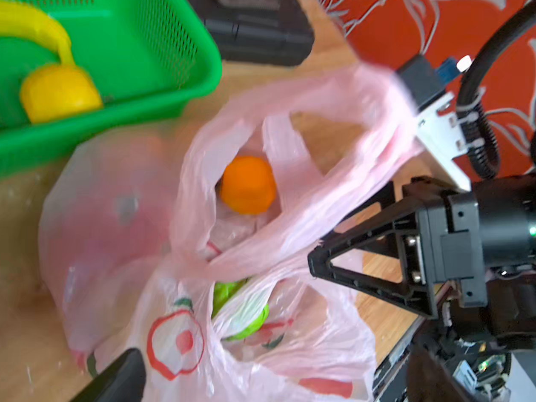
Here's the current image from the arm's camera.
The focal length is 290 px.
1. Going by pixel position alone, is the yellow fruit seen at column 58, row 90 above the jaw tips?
yes
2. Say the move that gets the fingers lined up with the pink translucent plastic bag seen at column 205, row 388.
4.7 cm to the left, 11.8 cm down
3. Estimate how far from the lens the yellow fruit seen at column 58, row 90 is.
27.6 cm
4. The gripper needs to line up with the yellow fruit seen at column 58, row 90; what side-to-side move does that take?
20.4 cm to the left
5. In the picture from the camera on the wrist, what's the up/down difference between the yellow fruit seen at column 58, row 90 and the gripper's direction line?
5.2 cm up
